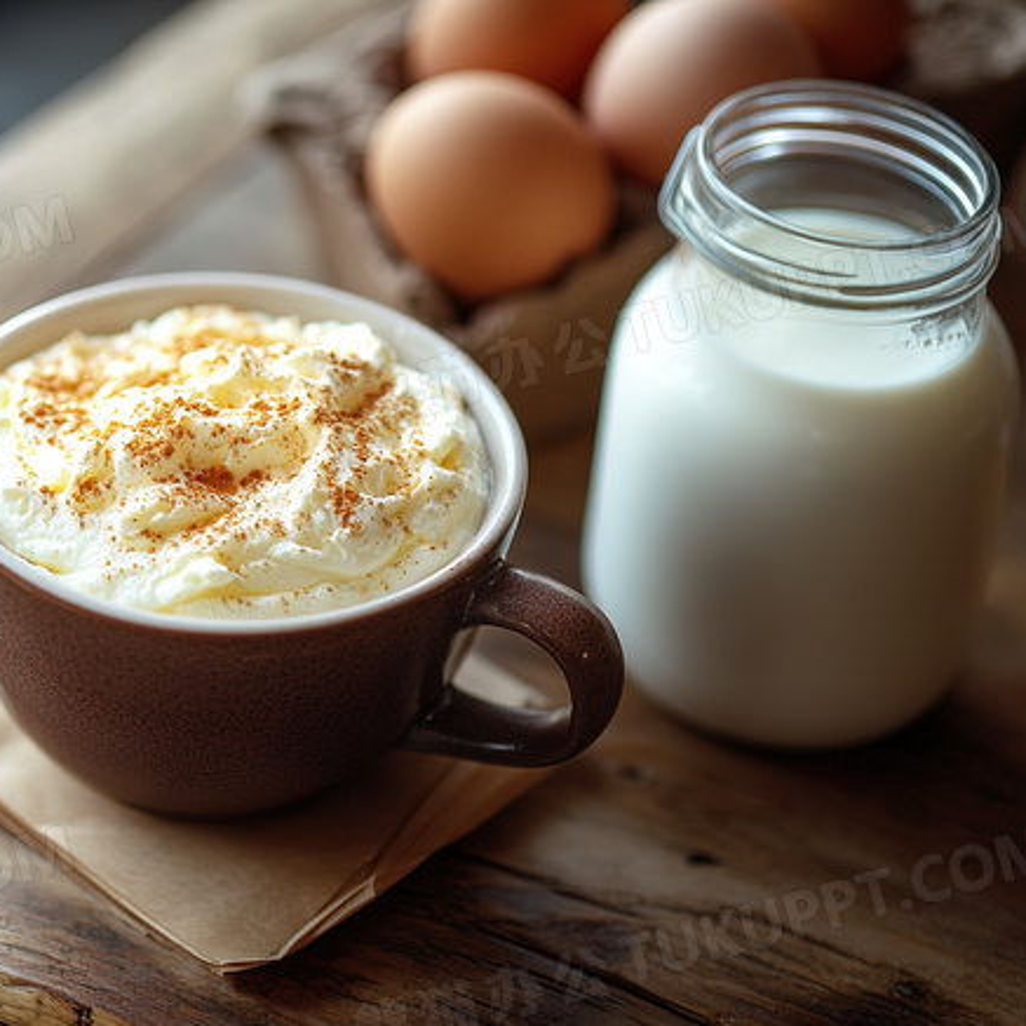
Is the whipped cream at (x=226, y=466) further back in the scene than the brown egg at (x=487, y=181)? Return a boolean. false
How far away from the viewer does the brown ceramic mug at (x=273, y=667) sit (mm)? about 404 mm
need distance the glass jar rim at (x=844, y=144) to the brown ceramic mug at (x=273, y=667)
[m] about 0.178 m
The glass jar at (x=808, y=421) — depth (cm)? about 43.9 cm
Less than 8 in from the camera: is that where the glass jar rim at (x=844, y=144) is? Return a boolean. false
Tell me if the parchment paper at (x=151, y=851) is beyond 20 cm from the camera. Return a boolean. true
